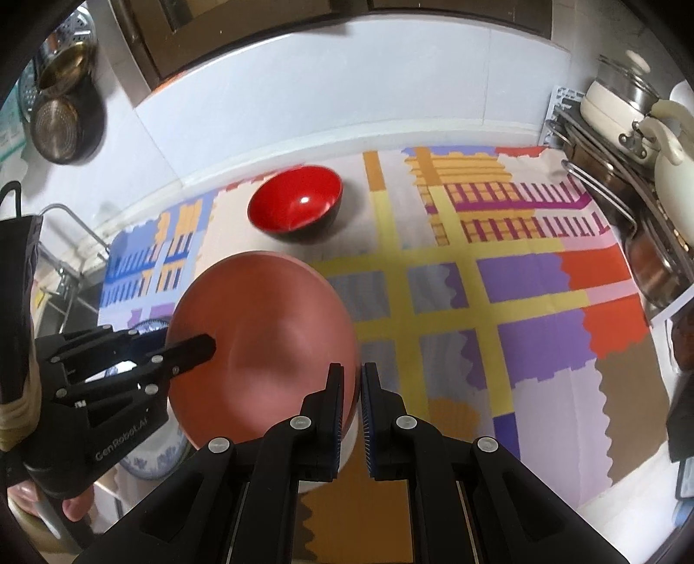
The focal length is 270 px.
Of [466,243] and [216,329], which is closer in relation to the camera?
[216,329]

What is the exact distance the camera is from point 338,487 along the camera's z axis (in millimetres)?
209

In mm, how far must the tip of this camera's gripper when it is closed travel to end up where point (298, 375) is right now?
53

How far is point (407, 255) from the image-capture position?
0.316 meters

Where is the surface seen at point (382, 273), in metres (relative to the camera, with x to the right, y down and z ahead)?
(0.037, -0.030, 0.310)

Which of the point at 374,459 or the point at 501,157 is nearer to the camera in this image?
the point at 374,459

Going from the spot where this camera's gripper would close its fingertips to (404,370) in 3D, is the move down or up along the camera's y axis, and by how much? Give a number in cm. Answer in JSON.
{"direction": "down", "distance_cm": 3.4}

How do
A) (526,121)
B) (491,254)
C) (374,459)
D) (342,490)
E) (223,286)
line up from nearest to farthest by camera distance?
1. (374,459)
2. (223,286)
3. (342,490)
4. (491,254)
5. (526,121)

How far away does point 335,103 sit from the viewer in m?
0.341

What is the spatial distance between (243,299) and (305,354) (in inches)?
2.13

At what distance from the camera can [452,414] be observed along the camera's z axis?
8.93 inches

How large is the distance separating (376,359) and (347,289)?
0.293 ft

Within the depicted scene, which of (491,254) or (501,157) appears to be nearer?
(491,254)

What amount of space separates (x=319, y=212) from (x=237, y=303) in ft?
0.708

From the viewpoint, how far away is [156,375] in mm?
111

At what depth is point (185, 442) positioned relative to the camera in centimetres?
22.1

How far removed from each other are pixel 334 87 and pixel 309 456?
1.456 ft

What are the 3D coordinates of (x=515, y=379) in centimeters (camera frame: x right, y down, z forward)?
(16.9, 8.2, 22.9)

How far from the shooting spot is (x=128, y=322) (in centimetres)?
34.7

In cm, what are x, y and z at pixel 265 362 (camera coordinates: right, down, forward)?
(-5.8, 4.3, 17.0)

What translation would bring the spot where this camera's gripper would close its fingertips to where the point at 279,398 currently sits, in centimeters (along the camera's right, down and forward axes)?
(-4.8, 2.9, 3.5)

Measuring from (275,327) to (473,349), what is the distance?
0.196 metres

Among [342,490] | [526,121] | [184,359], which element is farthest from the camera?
[526,121]

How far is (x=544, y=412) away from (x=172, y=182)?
696mm

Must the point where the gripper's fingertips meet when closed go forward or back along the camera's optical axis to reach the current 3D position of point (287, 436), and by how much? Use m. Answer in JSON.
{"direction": "back", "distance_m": 0.062}

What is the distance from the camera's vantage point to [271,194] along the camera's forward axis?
335mm

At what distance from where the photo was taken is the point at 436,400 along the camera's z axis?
236 mm
